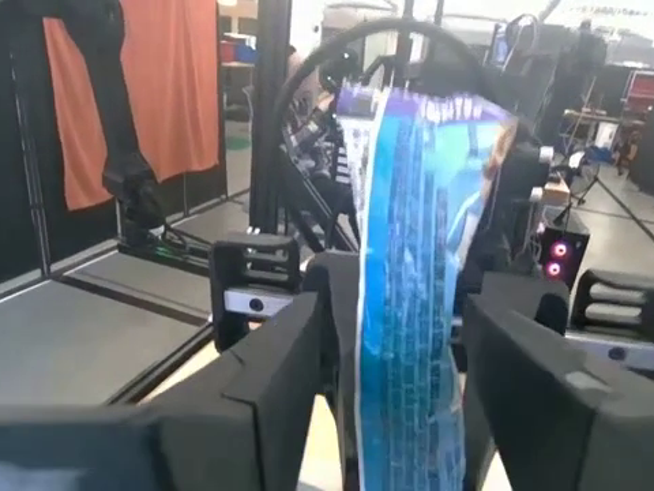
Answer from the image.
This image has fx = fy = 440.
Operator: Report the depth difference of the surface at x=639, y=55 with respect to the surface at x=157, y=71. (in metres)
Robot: 1.74
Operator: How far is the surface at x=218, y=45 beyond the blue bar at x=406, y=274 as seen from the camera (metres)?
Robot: 2.85
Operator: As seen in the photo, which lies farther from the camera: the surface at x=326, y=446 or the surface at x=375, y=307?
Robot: surface at x=326, y=446
